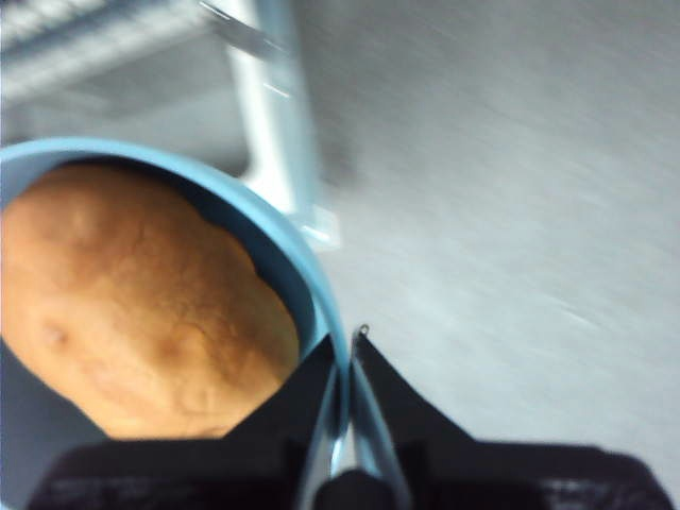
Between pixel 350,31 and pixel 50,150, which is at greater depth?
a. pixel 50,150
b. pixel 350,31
b. pixel 350,31
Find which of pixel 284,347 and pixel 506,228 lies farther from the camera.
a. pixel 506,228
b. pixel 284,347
a. pixel 506,228
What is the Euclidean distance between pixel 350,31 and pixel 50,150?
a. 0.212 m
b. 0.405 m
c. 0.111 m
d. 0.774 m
a. 0.212 m
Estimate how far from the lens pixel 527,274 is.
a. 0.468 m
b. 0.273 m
b. 0.273 m
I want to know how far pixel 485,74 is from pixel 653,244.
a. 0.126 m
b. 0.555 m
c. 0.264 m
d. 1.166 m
a. 0.126 m
